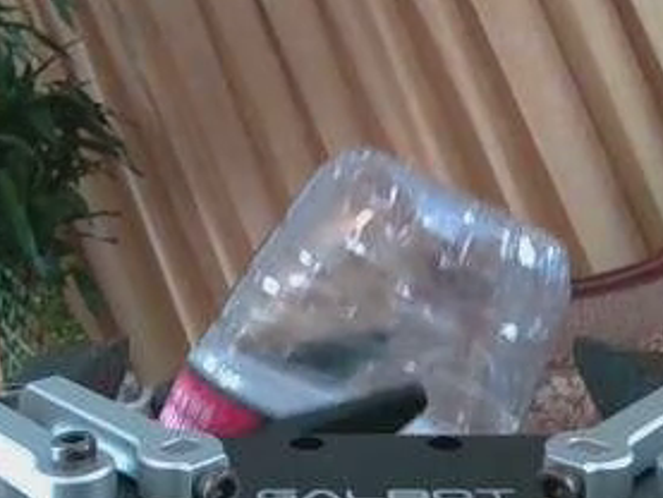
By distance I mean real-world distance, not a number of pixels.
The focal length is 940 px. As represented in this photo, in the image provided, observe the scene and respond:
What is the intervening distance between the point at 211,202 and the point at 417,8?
82.8 cm

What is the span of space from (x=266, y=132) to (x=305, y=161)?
0.517ft

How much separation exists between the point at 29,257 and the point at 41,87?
0.403 meters

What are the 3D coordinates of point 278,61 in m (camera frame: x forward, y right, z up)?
(2.540, -0.145, 0.519)

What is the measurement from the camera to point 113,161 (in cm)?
281.6

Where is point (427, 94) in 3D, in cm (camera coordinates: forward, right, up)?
(240.0, 24.7, 40.1)

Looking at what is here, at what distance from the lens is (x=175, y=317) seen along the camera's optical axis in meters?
2.841

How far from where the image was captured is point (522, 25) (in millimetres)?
2257

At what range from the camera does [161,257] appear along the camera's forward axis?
9.235ft

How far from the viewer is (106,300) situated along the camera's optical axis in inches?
113.67

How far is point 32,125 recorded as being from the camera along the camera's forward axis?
2.086m

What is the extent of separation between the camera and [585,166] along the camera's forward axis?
2.276 metres

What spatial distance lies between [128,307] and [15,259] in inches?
30.46

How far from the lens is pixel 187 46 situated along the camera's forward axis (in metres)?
2.633

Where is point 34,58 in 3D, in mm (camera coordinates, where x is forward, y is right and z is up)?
(2308, -750, 480)

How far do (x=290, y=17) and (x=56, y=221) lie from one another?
84.0cm

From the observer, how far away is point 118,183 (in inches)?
110.87
